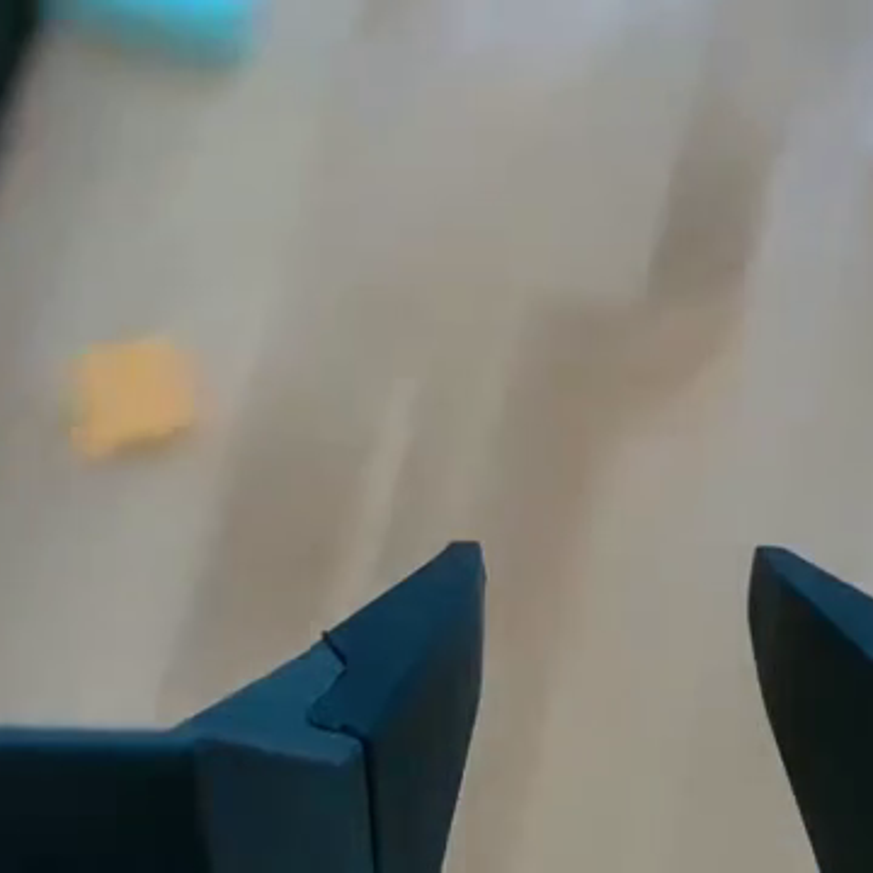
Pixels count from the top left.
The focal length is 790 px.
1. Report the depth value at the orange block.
10.1 inches
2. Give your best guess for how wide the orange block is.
1.7 inches
